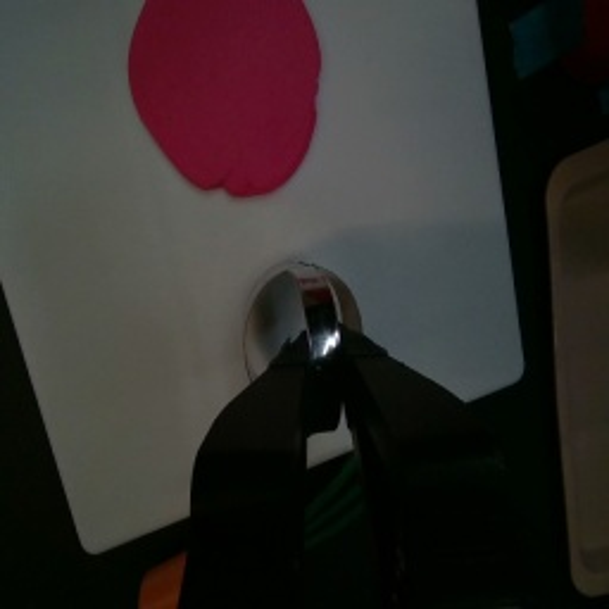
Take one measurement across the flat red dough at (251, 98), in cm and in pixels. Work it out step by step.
True size ~ 9.3 cm
Endpoints: (134, 98), (315, 98)
Size in the image = 315 - 134 = 181 px
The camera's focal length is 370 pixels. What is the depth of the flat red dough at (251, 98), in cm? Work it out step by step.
Depth = focal length * true size / size in the image = 370 * 9.3 / 181 = 19.0 cm
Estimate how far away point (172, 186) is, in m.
0.19
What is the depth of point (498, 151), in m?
0.22
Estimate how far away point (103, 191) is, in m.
0.19
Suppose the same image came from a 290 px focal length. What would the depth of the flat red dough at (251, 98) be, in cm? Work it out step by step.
Depth = focal length * true size / size in the image = 290 * 9.3 / 181 = 14.9 cm
